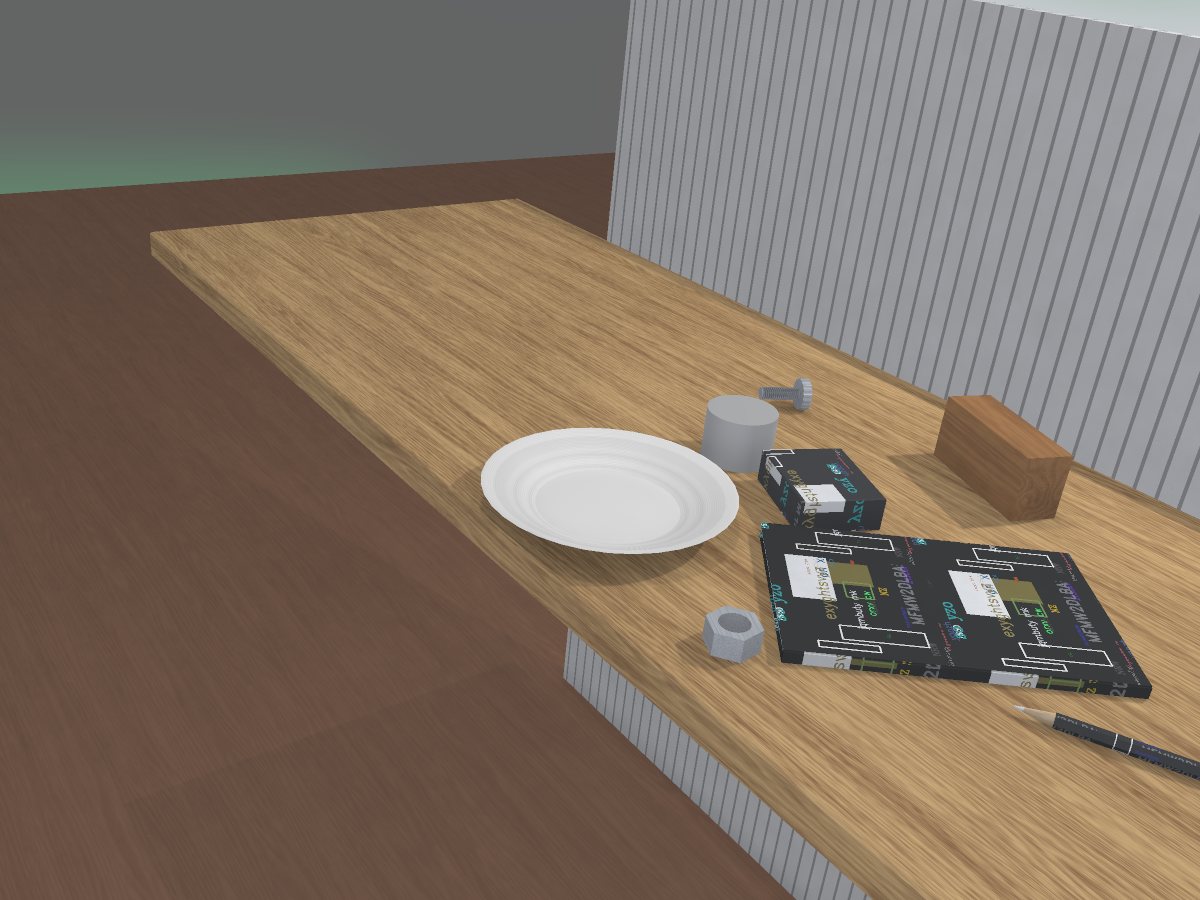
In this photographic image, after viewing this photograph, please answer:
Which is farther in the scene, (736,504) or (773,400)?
(773,400)

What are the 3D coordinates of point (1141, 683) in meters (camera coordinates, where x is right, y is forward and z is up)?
(0.330, 0.694, -0.142)

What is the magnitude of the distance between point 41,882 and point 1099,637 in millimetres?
1504

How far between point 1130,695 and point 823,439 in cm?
35.7

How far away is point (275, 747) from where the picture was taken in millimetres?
1900

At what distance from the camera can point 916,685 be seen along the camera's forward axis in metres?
0.686

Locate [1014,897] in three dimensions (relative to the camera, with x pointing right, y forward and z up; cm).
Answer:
(19.8, 54.4, -21.4)

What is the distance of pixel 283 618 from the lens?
2218mm

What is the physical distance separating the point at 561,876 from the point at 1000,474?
1095 millimetres

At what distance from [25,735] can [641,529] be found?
1.496 meters

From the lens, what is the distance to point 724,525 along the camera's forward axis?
0.794 metres

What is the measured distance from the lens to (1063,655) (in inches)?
28.07

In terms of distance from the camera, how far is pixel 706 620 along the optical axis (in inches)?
27.56

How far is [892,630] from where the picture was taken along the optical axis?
72.0 centimetres

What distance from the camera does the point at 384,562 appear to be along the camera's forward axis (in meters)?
2.428

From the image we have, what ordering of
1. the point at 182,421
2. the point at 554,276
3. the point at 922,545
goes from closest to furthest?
the point at 922,545 < the point at 554,276 < the point at 182,421

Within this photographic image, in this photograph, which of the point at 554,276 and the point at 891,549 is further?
the point at 554,276
